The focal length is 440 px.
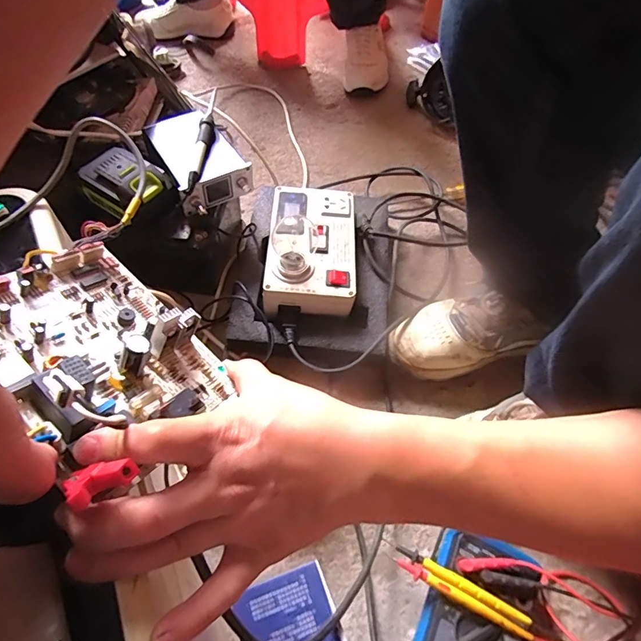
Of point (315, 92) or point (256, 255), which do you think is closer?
point (256, 255)

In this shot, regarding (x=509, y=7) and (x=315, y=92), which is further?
(x=315, y=92)

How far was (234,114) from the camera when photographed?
90.2cm

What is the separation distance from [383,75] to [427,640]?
0.970 meters

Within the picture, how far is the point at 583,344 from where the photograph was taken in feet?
0.918

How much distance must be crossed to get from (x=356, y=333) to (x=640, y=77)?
375mm

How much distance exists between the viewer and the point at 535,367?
399mm

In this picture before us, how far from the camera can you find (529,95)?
11.64 inches

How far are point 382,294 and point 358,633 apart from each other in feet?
1.254

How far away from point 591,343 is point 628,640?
0.377 m

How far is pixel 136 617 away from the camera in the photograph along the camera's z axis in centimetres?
20.3

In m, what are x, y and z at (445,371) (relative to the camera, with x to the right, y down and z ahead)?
(0.157, 0.064, 0.580)

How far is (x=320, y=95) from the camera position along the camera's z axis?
0.956 meters

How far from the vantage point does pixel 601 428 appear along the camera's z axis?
25.7 cm

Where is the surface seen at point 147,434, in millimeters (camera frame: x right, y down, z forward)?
(-83, 54, 206)

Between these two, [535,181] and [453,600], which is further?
[453,600]

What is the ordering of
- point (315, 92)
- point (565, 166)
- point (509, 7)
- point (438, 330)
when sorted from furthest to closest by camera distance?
point (315, 92), point (438, 330), point (565, 166), point (509, 7)

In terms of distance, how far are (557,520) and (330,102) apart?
927 mm

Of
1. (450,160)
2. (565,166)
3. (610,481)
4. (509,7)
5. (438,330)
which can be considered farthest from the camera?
(450,160)

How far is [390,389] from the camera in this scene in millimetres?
601

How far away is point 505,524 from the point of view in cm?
23.7

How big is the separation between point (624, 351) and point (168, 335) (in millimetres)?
263

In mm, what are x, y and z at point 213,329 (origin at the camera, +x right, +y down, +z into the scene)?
(-156, 11, 619)
